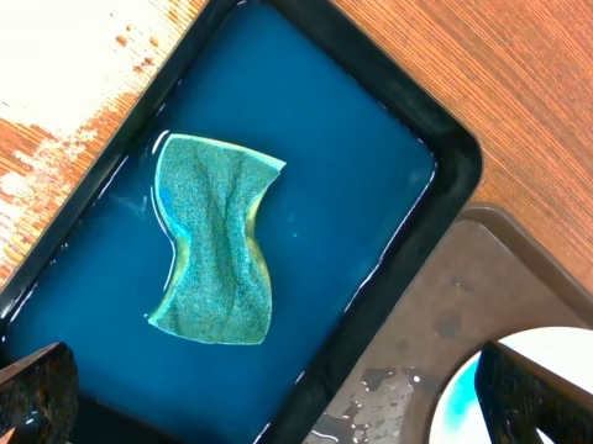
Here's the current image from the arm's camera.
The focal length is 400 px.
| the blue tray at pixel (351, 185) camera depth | 27 cm. |
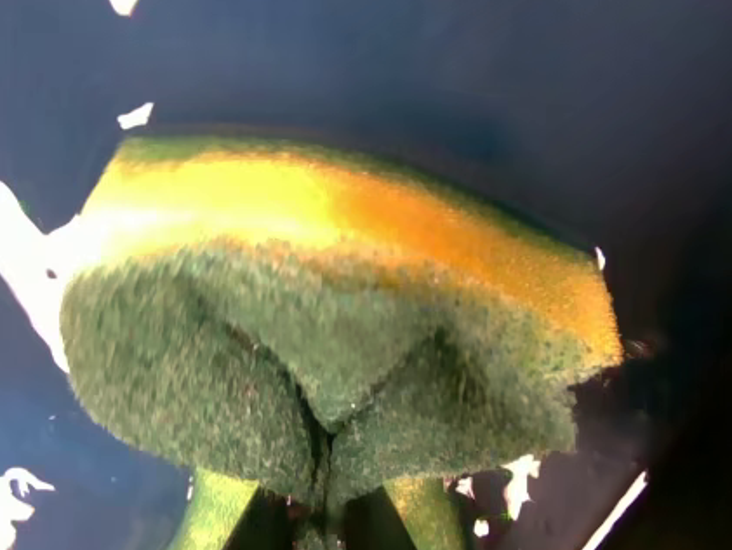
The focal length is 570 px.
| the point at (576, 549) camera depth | 12 cm. |
